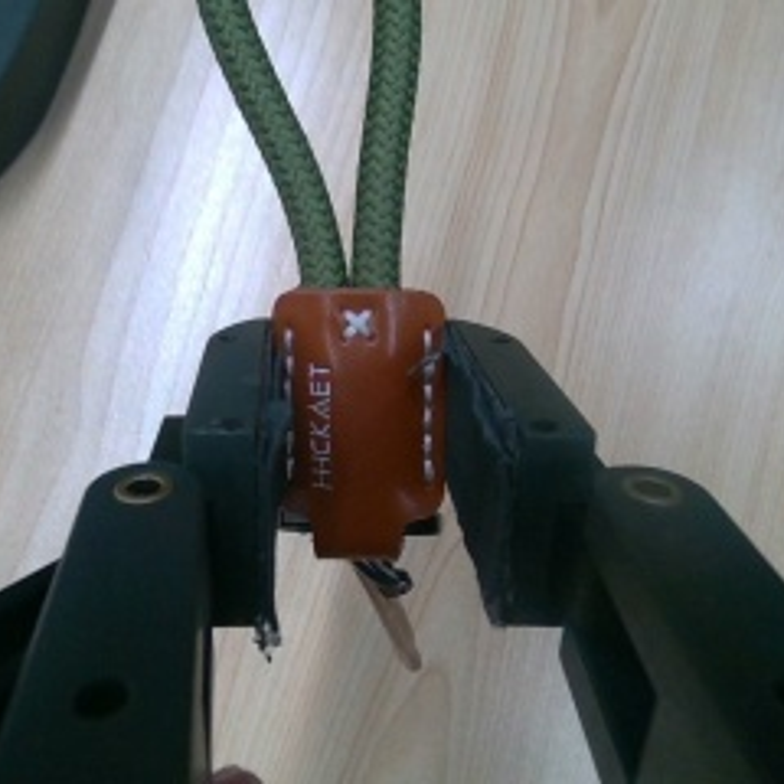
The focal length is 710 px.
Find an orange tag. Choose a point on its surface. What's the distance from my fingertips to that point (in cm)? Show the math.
Where the fingertips would meet: at (345, 361), depth ≈ 10.8 cm
Orange tag: at (357, 334), depth ≈ 10.4 cm
Ahead = object depth - fingertip depth = 10.4 - 10.8 = -0.4 cm
Right of the fingertips ≈ 0.2 cm
Down from the fingertips ≈ -0.4 cm
Distance = sqrt(ahead^2 + right^2 + down^2) = sqrt((-0.4)^2 + 0.2^2 + (-0.4)^2) = 0.6 cm
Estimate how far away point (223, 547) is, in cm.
8.2
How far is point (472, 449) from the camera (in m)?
0.09
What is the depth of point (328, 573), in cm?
21.1
